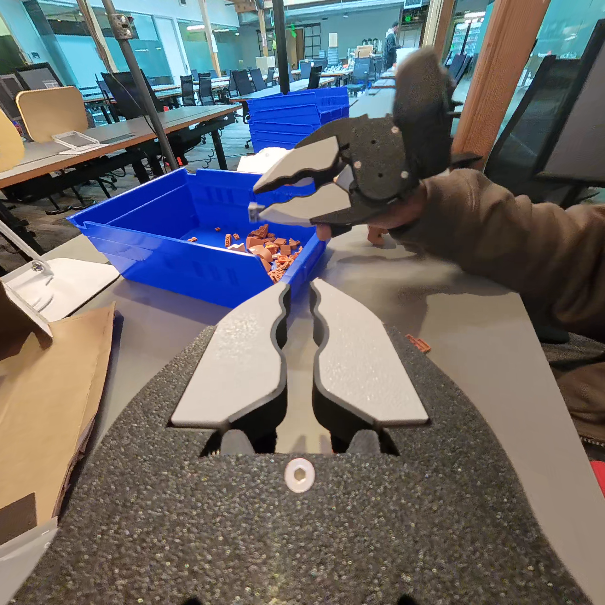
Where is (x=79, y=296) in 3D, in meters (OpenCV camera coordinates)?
(-0.317, -0.009, 0.360)

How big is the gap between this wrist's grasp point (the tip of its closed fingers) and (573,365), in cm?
45.6

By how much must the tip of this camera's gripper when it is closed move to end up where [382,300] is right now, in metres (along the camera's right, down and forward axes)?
(0.103, 0.006, 0.183)

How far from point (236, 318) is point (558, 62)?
1.808 metres

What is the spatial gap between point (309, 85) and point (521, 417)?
455.4 cm

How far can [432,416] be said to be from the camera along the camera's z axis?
6.4 centimetres

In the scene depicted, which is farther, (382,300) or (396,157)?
(382,300)

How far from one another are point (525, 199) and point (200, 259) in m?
0.387

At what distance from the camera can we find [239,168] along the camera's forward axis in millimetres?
708

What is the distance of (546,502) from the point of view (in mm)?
173

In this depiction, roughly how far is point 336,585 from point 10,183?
1843mm

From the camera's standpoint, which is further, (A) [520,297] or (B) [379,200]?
(A) [520,297]

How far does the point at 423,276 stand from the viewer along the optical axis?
1.165 feet

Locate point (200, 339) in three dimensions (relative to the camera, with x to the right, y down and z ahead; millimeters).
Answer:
(-36, 13, 89)

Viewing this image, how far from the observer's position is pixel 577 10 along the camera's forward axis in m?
2.692

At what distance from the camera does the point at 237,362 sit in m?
0.080

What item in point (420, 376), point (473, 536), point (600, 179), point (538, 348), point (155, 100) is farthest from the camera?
point (155, 100)

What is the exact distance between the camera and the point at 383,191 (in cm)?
22.7

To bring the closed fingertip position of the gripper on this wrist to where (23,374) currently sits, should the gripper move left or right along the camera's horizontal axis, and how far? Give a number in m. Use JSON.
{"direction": "left", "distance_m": 0.294}

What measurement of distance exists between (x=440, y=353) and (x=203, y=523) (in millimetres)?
272

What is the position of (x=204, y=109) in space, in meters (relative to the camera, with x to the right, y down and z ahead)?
(-0.979, -1.938, 2.549)

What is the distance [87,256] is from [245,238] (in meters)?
0.281

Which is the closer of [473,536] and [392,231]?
[473,536]

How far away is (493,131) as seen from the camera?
4.321 feet

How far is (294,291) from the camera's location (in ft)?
0.985

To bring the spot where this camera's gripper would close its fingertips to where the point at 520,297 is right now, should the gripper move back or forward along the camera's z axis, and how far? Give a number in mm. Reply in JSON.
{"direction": "forward", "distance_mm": 173}

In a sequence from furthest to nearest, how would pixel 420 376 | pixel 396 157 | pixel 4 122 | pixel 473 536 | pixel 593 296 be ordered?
pixel 4 122, pixel 593 296, pixel 396 157, pixel 420 376, pixel 473 536
